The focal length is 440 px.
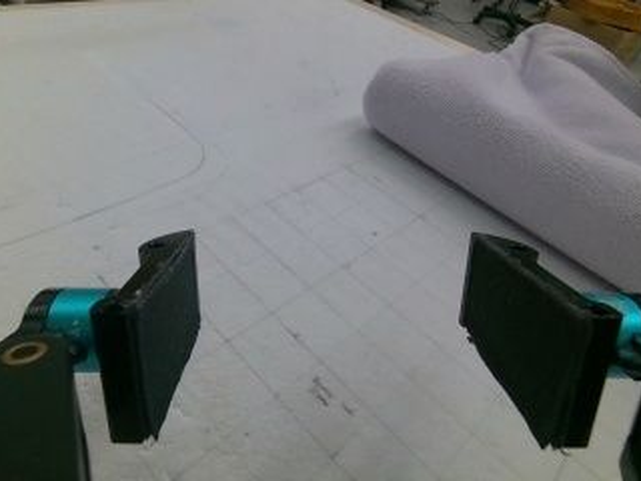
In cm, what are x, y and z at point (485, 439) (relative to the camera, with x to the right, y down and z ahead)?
(5.1, 6.2, 13.8)

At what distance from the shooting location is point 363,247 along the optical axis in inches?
7.52

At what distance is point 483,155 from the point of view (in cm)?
21.3

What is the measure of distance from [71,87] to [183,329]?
21.6cm

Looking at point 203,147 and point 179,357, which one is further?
point 203,147

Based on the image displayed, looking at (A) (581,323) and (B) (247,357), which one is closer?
(A) (581,323)

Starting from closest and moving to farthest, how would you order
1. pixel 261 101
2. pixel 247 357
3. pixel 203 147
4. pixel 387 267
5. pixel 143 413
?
pixel 143 413 < pixel 247 357 < pixel 387 267 < pixel 203 147 < pixel 261 101

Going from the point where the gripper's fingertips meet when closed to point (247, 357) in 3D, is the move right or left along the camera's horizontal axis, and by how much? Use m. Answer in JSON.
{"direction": "left", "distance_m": 0.025}

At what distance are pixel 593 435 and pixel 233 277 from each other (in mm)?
133

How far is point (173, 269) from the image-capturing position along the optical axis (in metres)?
0.080

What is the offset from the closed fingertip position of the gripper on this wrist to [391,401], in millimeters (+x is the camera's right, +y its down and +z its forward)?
(21, 44, 25)

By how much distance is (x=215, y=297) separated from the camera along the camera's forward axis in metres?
0.153

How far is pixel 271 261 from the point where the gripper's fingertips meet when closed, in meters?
0.062

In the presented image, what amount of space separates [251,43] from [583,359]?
336mm

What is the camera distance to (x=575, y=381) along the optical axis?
2.81 inches

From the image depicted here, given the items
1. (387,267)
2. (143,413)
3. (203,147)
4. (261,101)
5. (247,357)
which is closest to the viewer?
(143,413)

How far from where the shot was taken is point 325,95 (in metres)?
0.299

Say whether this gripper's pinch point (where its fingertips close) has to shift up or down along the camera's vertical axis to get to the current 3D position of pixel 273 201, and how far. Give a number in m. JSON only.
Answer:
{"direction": "up", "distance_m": 0.025}

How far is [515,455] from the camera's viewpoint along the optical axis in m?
0.136

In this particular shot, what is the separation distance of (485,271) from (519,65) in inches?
8.78

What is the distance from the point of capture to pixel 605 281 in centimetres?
20.9

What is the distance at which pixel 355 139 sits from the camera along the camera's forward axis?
26.1cm

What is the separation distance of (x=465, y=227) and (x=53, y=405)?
0.657ft

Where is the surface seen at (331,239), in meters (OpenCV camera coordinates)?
(0.004, 0.000, 0.190)

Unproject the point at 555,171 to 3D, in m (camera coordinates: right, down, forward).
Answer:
(0.102, -0.030, 0.197)

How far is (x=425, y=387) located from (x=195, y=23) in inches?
13.18

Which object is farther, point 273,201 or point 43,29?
point 43,29
